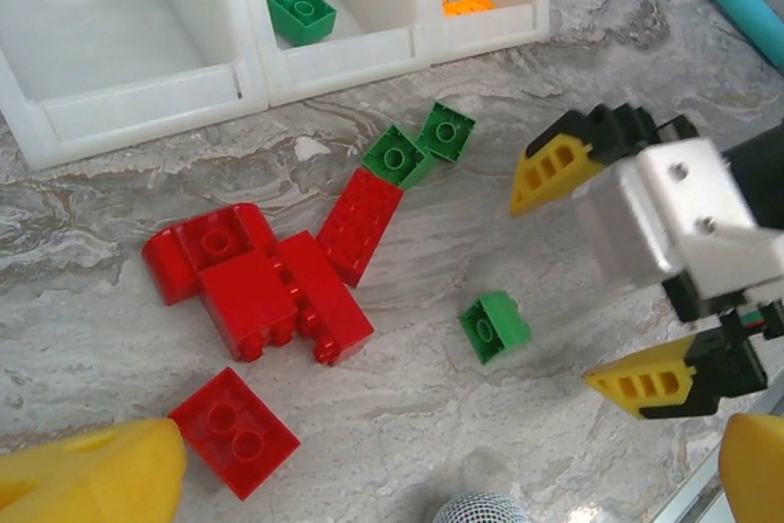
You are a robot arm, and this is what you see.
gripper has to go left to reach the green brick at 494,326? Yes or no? No
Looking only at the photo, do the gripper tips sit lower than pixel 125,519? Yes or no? No.
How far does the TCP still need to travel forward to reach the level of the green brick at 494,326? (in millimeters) It's 173mm.
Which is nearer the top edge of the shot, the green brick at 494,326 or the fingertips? The green brick at 494,326 is nearer the top of the shot than the fingertips.
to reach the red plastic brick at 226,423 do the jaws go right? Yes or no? No
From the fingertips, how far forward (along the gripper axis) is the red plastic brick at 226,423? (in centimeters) The red plastic brick at 226,423: 10.5cm.
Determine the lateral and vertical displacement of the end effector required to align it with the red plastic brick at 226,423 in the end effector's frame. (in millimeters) Move the gripper 96mm to the left and 97mm down.
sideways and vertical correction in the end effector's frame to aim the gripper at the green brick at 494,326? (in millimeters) Aligning the claw with the green brick at 494,326 in the tool frame takes 25mm to the right and 91mm down.
